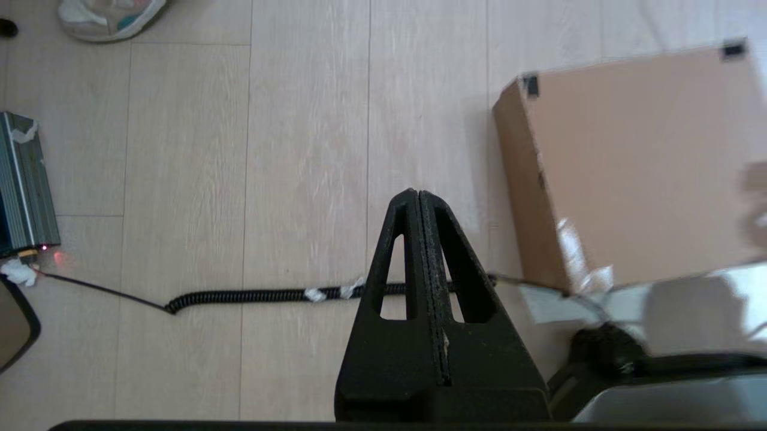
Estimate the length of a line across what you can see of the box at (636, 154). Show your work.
True size ~ 28.4 cm
Endpoints: (622, 61), (656, 280)
Size in pixels = sqrt((656 - 622)**2 + (280 - 61)**2) = 222 px
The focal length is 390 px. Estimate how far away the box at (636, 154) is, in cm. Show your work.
Depth = focal length * true size / size in pixels = 390 * 28.4 / 222 = 49.9 cm
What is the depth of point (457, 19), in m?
0.64
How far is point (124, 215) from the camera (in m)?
0.60
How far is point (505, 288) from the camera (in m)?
0.62
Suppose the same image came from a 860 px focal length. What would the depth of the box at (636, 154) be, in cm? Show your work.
Depth = focal length * true size / size in pixels = 860 * 28.4 / 222 = 110.0 cm
